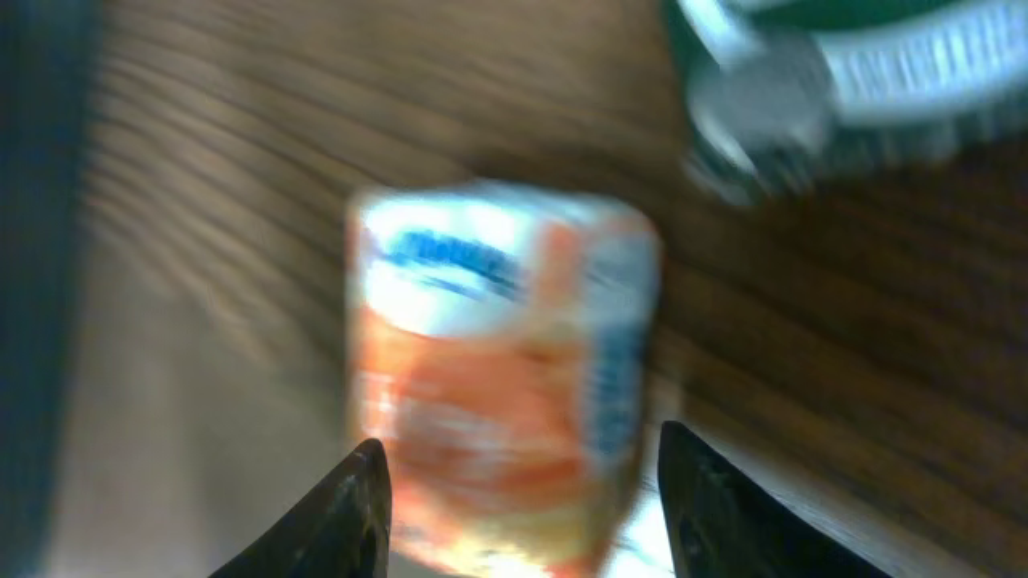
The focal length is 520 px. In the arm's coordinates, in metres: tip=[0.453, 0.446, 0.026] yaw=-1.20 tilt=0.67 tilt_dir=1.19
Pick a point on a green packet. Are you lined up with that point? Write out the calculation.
Green packet: pixel (844, 87)
Where the gripper would land if lowered straight down: (508, 477)
Error right in the image: about 0.052 m
Error up in the image: about 0.062 m
Image right, in the arm's axes = (cos(yaw), sin(yaw)) = (cos(-1.20), sin(-1.20)) = (0.362, -0.932)
Image up, in the arm's axes = (-sin(yaw), cos(yaw)) = (0.932, 0.362)
Move = error right * image right + error up * image up = 0.052 * (0.362, -0.932) + 0.062 * (0.932, 0.362) = (0.077, -0.026) m
Target = tip + move = (0.453, 0.446) + (0.077, -0.026) = (0.530, 0.420) m
Length of the move = sqrt(0.077^2 + (-0.026)^2) = 0.081 m
Lined up (within 0.02 m)? 0.081 >= 0.02, so no
